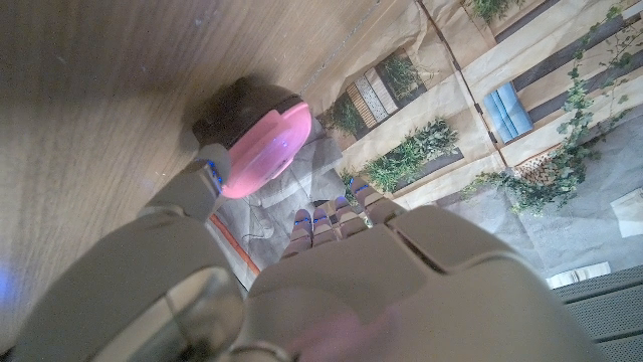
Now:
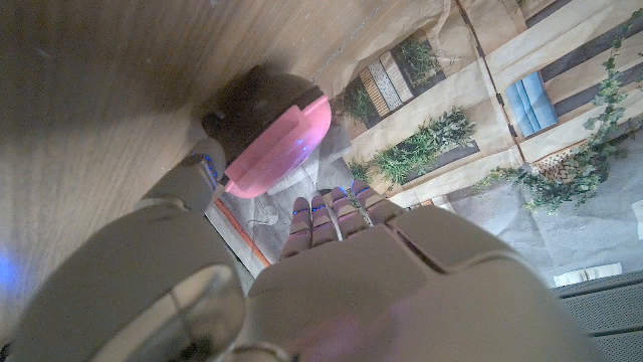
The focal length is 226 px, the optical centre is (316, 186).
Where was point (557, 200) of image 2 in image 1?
[540, 202]
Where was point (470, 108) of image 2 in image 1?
[452, 117]
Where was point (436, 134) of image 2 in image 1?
[422, 143]
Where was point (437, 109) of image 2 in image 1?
[421, 119]
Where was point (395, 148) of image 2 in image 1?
[384, 157]
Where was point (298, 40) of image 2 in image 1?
[280, 56]
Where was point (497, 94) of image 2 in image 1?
[475, 103]
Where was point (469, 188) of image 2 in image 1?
[457, 194]
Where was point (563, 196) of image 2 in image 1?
[545, 198]
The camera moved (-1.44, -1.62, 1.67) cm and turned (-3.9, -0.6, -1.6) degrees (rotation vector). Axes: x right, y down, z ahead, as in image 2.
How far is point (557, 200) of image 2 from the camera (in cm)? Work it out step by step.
Same point in image 1: (540, 202)
Lens distortion: small
Without the rotation = (540, 202) rotated by (3.9, 0.6, 1.6) degrees = (544, 193)
Shift in x = 544 − 557 = -13 px
Pixels from centre = 544 − 316 = 228 px
Depth = (focal length × move right − pixels from centre × move ahead) ÷ shift = (226 × (-1.44) − 228 × 1.67) ÷ (-13) = (-325.44 − 380.76) ÷ (-13) = -706.2 ÷ (-13) = 54.3 cm
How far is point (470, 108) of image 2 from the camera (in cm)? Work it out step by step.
Same point in image 1: (452, 117)
Lens distortion: small
Without the rotation = (452, 117) rotated by (3.9, 0.6, 1.6) degrees = (461, 103)
Shift in x = 461 − 470 = -9 px, too small to triangulate
Depth ≈ 53.2 cm
